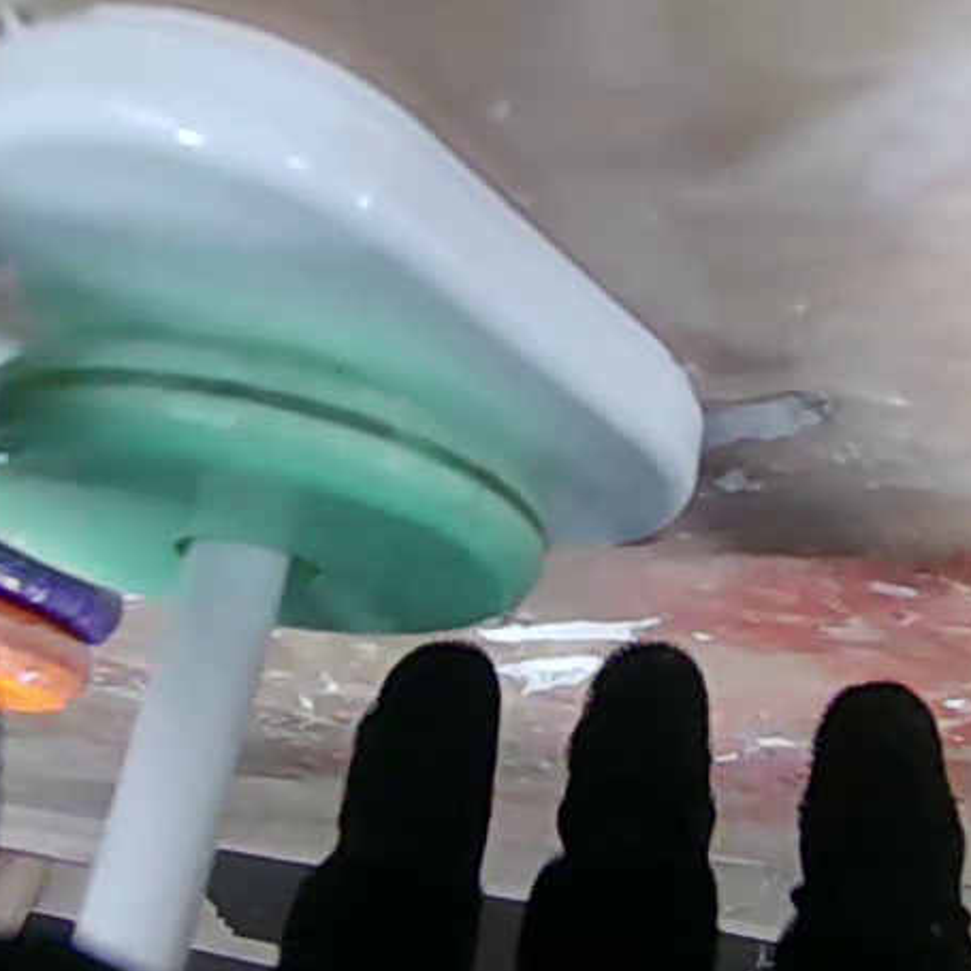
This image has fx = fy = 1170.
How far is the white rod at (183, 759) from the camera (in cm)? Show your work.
Real size ≈ 1.0 cm
Endpoints: (129, 745), (230, 772)
Size in pixels = √((230 − 129)² + (772 − 745)²) = 105 px
Distance from the camera = focal length × real size / size in pixels = 1170 × 1.0 / 105 = 11.1 cm
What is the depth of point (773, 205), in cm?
9.8
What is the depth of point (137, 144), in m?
0.081
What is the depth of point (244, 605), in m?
0.118
